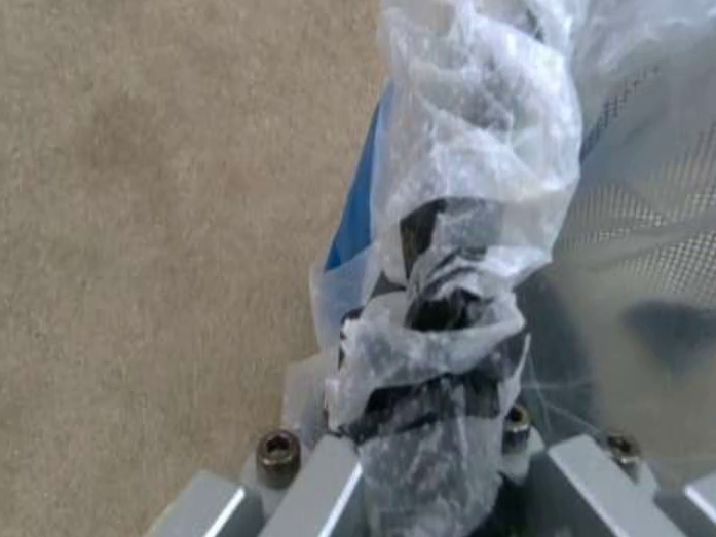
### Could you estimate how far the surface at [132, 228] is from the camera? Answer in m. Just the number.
0.400

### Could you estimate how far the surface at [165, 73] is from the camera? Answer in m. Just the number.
0.447

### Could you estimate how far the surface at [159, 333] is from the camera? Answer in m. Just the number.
0.386

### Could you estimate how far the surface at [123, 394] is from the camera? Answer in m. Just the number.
0.366

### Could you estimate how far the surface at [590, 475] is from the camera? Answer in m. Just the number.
0.081

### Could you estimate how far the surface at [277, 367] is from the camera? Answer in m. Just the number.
0.408

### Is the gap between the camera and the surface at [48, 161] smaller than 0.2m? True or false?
False

